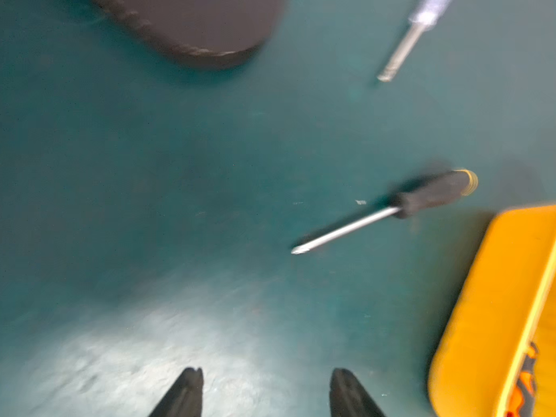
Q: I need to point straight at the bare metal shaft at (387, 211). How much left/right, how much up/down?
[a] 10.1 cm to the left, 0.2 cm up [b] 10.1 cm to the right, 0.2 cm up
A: b
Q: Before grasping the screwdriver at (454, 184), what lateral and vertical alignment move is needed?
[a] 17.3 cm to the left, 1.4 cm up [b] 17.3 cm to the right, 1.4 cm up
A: b
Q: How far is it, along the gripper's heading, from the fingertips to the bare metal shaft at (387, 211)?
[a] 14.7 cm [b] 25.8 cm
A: a
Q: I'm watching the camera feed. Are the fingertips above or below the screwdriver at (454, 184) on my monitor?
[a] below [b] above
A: a
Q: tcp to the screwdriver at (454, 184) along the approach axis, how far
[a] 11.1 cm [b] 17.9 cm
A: b
